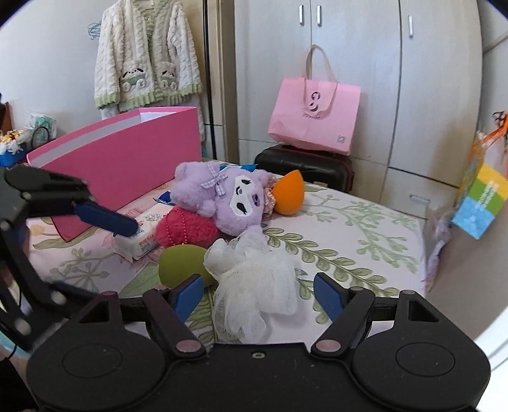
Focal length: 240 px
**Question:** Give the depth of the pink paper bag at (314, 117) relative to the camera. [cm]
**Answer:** 75.8

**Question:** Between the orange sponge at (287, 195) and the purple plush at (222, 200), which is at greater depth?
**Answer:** orange sponge

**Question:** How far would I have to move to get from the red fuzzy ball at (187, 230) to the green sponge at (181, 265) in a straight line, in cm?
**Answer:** 5.1

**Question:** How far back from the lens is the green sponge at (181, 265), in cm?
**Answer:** 17.4

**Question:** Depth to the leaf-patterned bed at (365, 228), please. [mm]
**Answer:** 263

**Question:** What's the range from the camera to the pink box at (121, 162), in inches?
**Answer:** 11.2

